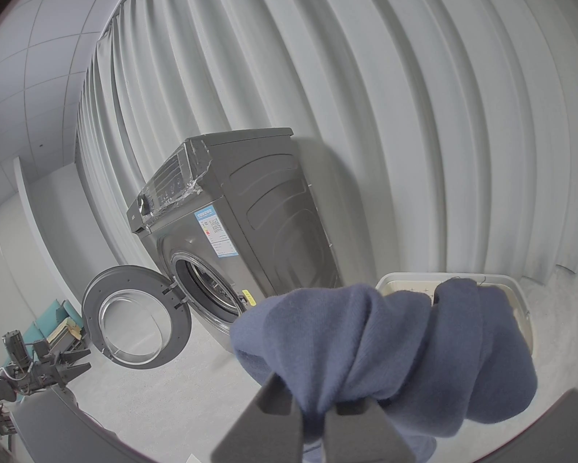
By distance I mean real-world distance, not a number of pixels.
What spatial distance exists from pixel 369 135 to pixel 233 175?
1.655 ft

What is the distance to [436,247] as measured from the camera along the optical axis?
23.57 inches

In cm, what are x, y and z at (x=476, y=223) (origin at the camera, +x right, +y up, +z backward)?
(67.0, 4.1, -48.4)

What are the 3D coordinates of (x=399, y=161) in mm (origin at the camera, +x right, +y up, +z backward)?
(391, 259, -591)

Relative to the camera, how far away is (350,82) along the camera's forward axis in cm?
53.2

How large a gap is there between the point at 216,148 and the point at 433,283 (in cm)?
62.0

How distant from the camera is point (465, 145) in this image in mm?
424

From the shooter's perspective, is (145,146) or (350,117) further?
(145,146)

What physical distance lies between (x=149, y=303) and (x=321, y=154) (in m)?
0.871

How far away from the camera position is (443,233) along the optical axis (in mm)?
610

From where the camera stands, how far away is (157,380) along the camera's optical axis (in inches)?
32.52

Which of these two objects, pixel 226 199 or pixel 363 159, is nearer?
pixel 226 199

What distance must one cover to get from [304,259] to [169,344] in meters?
0.678

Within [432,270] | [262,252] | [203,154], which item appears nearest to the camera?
[203,154]

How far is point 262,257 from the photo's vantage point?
0.413m

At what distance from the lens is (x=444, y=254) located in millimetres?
634

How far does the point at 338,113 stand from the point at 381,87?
0.185 meters

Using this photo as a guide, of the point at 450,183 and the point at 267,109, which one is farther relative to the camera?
the point at 267,109

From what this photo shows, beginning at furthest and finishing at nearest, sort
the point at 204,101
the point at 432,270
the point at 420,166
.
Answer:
the point at 204,101 → the point at 432,270 → the point at 420,166

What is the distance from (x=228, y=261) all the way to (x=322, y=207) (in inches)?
18.34

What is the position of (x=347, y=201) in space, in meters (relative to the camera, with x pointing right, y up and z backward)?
(0.238, 0.124, -0.745)

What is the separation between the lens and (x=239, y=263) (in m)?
0.383

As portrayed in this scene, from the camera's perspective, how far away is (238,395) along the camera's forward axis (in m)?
0.638
